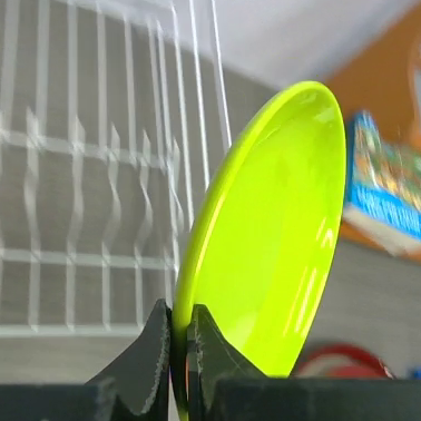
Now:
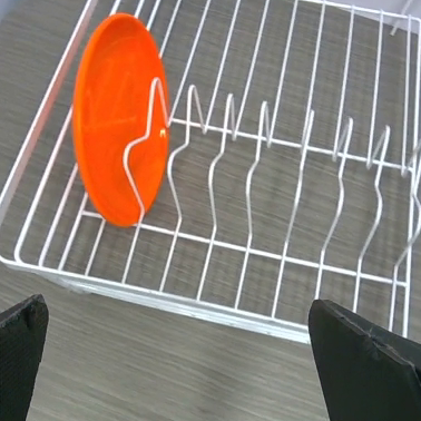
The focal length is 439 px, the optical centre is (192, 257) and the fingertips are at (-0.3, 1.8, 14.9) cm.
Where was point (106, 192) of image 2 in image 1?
out of view
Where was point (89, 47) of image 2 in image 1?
out of view
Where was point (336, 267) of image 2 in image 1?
[118, 261]
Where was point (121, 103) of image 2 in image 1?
out of view
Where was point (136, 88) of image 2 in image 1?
out of view
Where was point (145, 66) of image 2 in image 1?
out of view
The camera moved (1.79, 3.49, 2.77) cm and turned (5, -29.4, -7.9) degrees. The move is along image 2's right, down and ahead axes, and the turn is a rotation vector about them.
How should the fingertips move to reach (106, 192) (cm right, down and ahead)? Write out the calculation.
Match in image 1: out of view, so can't triangulate
Estimated depth: about 30.1 cm
Right of the camera = (x - centre x) * depth / focal length = (106 - 192) * 30.1 / 439 = -5.9 cm
Down from the camera = (y - centre y) * depth / focal length = (192 - 257) * 30.1 / 439 = -4.5 cm
Offset = (right, down, depth) - fingertips = (-5.9, -4.5, 30.1) - (-0.3, 1.8, 14.9) = (-5.6, -6.3, 15.2) cm
Between the fingers? no
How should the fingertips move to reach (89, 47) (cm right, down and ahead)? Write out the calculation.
Match in image 1: out of view, so can't triangulate
Estimated depth: about 26.6 cm
Right of the camera: about -6.3 cm
Down from the camera: about -12.9 cm
Offset = (right, down, depth) - fingertips = (-6.3, -12.9, 26.6) - (-0.3, 1.8, 14.9) = (-6.0, -14.7, 11.7) cm
Between the fingers? no
